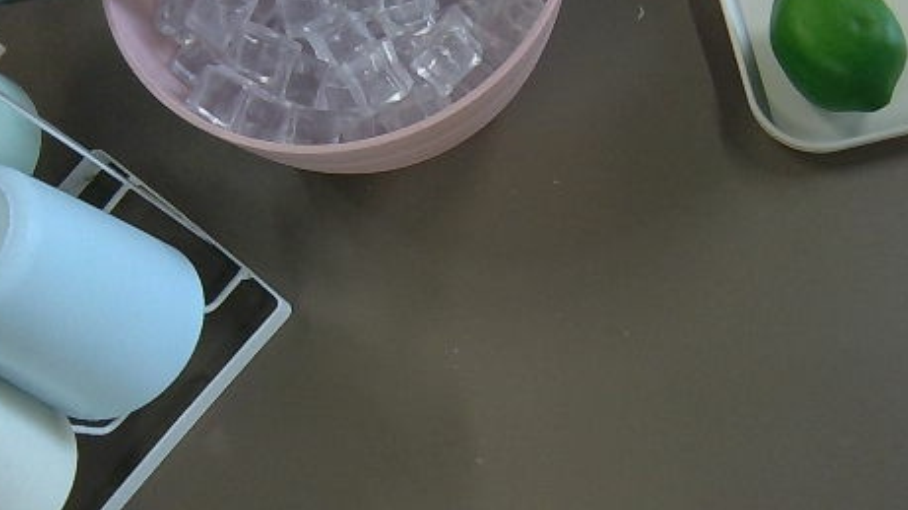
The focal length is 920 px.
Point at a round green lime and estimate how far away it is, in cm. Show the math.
Location: (842, 42)
Edge pixels: (770, 13), (902, 69)
Size in the image = √((902 − 770)² + (69 − 13)²) = 143 px
Real size ≈ 6.3 cm
Depth = focal length × real size / size in the image = 920 × 6.3 / 143 = 40.5 cm
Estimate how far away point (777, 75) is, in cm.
43.8
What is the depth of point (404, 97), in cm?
37.7
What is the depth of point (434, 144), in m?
0.38
